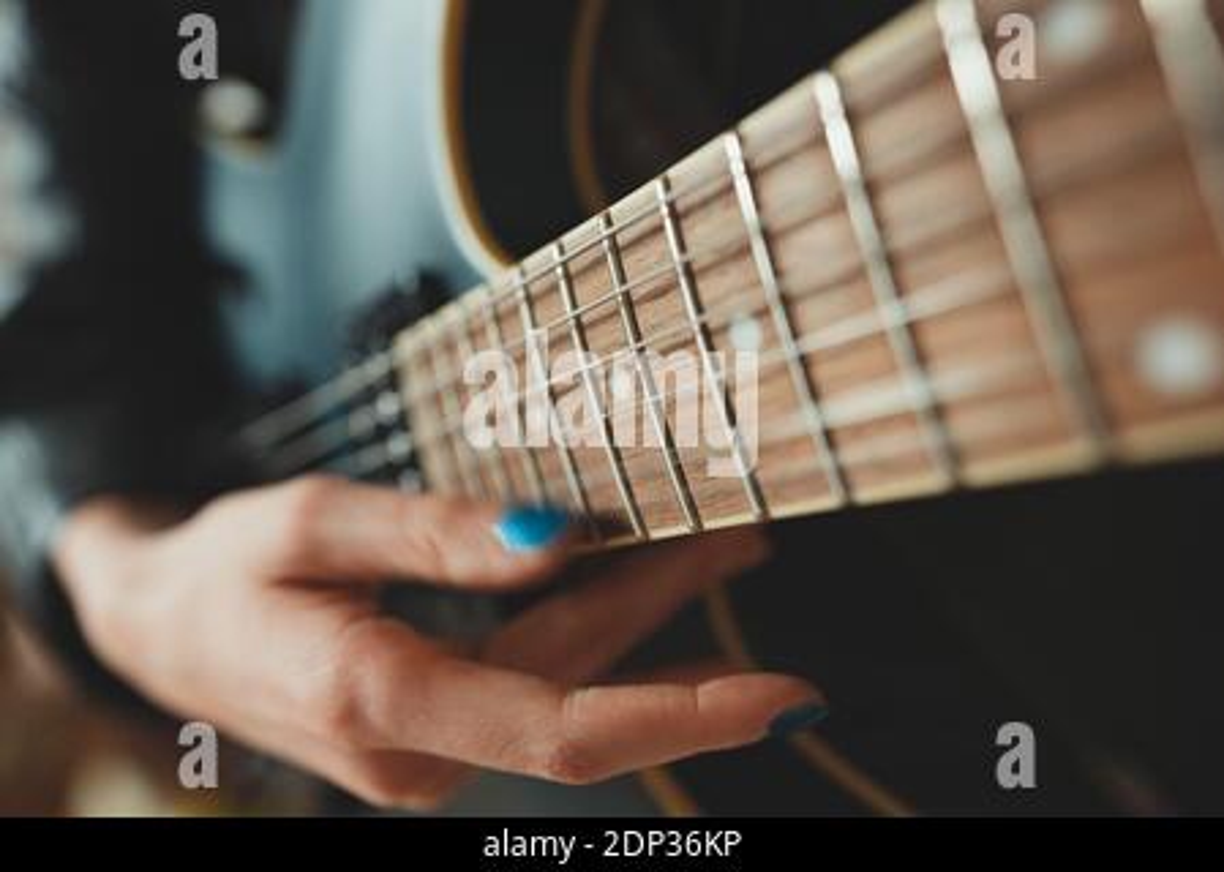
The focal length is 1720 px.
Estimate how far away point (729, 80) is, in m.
0.28
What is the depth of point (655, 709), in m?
0.26
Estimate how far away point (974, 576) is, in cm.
29.0
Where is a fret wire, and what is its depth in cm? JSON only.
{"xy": [879, 268], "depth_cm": 21.0}
